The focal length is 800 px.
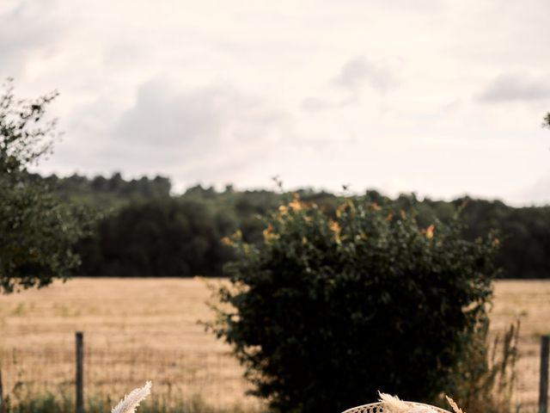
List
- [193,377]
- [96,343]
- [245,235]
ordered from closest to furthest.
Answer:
1. [193,377]
2. [96,343]
3. [245,235]

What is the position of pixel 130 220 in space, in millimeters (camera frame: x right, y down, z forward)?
(-12110, 1186, 67125)

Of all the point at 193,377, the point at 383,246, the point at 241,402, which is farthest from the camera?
the point at 193,377

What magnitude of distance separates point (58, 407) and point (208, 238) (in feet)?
182

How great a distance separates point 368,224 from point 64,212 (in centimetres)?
395

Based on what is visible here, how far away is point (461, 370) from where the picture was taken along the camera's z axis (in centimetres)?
1018

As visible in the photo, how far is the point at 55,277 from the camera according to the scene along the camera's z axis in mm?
10531

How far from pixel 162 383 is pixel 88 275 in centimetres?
5097

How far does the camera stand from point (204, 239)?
66.1m

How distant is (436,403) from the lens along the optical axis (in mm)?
9898

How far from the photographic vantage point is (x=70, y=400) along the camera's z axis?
11.4 meters

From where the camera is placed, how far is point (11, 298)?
4516cm

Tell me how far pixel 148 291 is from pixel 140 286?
3.38 metres

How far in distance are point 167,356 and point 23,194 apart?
12.1 m

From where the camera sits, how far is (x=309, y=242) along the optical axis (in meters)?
9.59

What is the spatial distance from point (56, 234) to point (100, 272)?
58.4 metres

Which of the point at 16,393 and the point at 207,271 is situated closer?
the point at 16,393

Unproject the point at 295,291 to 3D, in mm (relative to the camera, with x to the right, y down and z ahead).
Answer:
(231, 967, 9172)

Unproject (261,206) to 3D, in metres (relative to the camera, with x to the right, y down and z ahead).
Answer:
(-1.24, -0.04, 74.81)

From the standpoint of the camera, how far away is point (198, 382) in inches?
717

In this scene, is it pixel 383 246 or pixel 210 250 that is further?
pixel 210 250

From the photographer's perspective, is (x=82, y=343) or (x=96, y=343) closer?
(x=82, y=343)

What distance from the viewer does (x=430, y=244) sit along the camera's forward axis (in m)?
9.55
